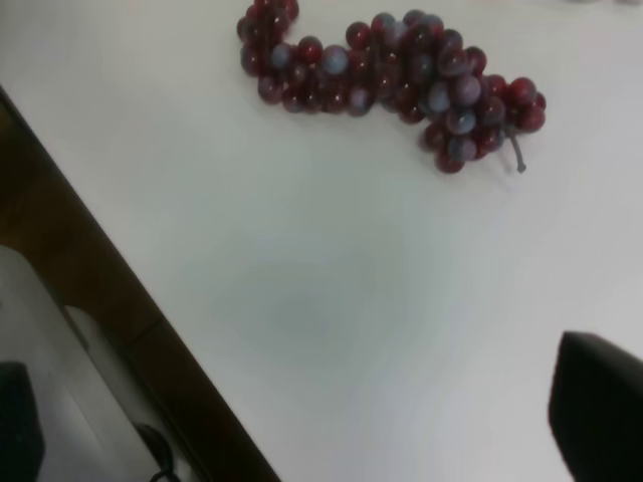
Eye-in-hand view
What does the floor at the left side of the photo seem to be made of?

Brown wood or wood-look boards

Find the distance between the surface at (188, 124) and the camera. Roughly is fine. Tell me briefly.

Looking through the camera, the surface at (188, 124) is about 43 centimetres away.

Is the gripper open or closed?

Open

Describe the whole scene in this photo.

A bunch of dark red and purple fruit with a short stem lies near the top of a smooth, pale surface. Dark, blurry shapes show at the lower left and lower right edges. Beyond the surface's edge on the left are a brown floor and a pale object with a dark cord or loop near it.

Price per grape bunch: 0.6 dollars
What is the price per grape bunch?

The price per grape bunch is 0.6 dollars.

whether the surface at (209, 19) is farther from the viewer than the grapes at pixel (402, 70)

Yes.

